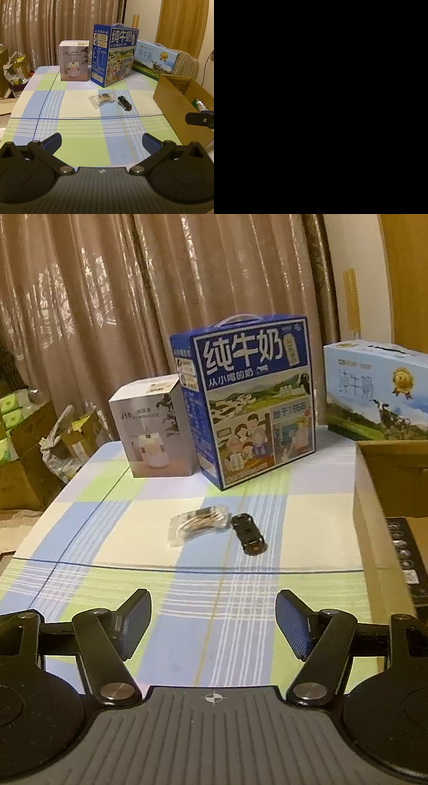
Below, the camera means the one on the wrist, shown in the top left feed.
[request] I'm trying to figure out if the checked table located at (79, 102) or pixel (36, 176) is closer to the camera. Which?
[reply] pixel (36, 176)
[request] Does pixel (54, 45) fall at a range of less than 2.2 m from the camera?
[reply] yes
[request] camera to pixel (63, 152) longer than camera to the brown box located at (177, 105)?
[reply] no
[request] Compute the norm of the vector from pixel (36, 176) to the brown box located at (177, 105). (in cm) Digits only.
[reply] 44.2
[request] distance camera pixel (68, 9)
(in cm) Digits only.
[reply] 107.7
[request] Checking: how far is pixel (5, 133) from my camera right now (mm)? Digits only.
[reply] 299
